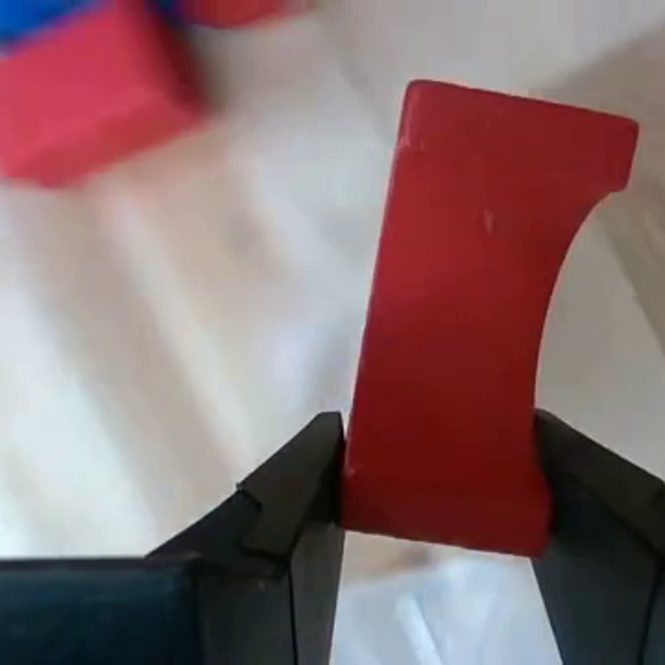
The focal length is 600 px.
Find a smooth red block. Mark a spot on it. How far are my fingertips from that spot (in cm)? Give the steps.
Where the fingertips would meet: at (426, 442), depth ≈ 11.0 cm
Smooth red block: at (510, 163), depth ≈ 8.5 cm
Forward = object depth − fingertip depth = 8.5 − 11.0 = -2.5 cm
Right of the fingertips ≈ 1.0 cm
Down from the fingertips ≈ -4.4 cm
Straight-line distance = √(forward² + right² + down²) = √((-2.5)² + 1.0² + (-4.4)²) = 5.2 cm
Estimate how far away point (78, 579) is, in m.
0.036
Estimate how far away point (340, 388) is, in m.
0.189
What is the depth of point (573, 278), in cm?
17.5
